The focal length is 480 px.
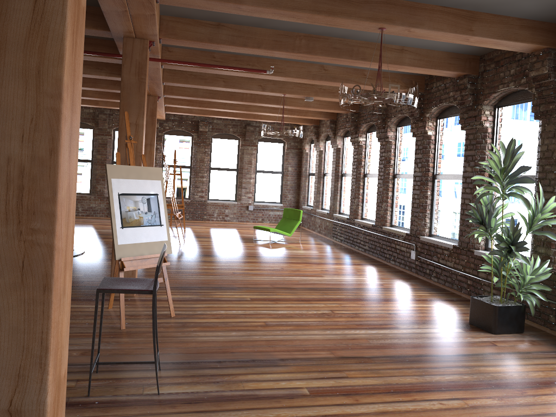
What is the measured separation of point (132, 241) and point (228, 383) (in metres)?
1.92

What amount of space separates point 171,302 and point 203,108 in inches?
296

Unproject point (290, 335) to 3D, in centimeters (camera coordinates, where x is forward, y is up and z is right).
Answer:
(468, -145, 12)

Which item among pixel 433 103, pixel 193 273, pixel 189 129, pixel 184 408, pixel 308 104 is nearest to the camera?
pixel 184 408

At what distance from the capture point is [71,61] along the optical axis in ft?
5.04

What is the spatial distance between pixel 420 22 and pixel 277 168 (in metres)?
11.0

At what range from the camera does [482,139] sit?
22.0 feet

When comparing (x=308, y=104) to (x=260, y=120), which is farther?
(x=260, y=120)

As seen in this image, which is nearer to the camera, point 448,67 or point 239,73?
point 448,67

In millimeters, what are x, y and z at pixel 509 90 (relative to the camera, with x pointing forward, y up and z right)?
(6240, 1237, 3004)

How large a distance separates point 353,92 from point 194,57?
343cm

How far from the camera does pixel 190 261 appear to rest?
831 centimetres

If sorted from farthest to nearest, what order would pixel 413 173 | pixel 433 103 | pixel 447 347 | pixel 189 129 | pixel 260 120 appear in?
pixel 189 129 → pixel 260 120 → pixel 413 173 → pixel 433 103 → pixel 447 347

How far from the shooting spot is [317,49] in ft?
20.3

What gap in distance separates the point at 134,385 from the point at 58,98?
2.60 meters

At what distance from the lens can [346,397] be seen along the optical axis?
3.41 meters

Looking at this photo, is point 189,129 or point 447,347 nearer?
point 447,347

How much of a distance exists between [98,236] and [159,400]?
8127mm

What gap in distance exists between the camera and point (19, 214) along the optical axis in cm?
144

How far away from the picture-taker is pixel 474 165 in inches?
266

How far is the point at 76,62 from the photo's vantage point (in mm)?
1620

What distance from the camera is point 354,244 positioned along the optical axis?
35.7 ft

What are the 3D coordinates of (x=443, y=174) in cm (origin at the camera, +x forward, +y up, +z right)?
(783, 19, 270)
